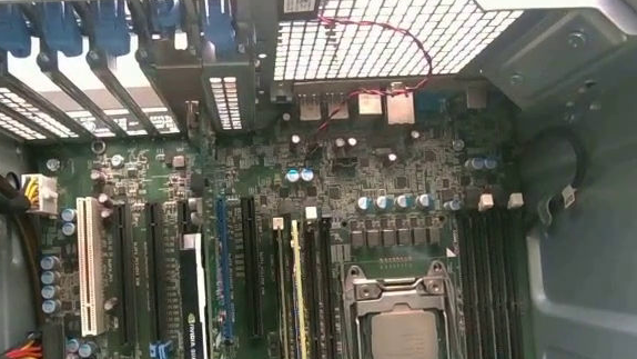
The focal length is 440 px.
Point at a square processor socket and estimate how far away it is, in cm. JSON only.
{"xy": [404, 336], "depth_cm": 28.4}
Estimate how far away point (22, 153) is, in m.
0.28
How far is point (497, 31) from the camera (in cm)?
21.2
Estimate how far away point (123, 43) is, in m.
0.17
